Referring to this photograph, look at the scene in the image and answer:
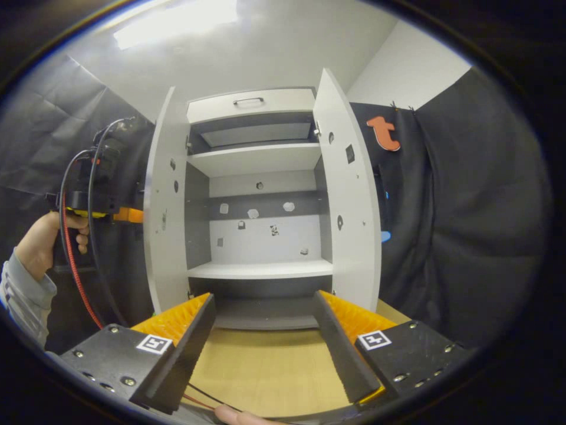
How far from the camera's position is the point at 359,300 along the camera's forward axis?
307 millimetres

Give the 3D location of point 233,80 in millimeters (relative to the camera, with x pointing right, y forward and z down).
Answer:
(-573, 1812, -1948)

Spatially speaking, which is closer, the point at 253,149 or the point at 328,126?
the point at 328,126

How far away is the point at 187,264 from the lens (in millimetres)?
542

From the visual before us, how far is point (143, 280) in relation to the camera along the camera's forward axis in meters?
0.816

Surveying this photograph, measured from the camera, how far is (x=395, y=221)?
891 mm

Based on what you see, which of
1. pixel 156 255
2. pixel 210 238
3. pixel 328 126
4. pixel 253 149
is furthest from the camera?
pixel 210 238

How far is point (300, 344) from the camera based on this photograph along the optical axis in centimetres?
49.0

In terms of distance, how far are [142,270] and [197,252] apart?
1.856ft

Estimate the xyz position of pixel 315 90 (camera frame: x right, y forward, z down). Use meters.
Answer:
(0.150, 0.621, -0.569)

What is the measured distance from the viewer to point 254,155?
0.628 m

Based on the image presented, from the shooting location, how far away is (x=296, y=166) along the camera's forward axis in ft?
2.599

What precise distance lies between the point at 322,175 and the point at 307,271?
0.421m

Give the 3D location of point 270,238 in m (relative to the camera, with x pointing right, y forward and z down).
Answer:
(-0.055, 0.834, 0.133)

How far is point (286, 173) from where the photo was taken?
0.861m

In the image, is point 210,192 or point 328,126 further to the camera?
point 210,192

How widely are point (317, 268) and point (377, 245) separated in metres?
0.343

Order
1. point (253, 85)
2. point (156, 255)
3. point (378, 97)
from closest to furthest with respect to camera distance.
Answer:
point (156, 255) → point (378, 97) → point (253, 85)

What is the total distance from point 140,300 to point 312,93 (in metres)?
1.499

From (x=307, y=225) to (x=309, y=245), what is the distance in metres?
0.100

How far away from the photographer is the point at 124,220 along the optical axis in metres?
0.287

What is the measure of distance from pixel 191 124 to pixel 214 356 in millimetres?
919

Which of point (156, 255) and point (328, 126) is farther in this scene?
point (328, 126)
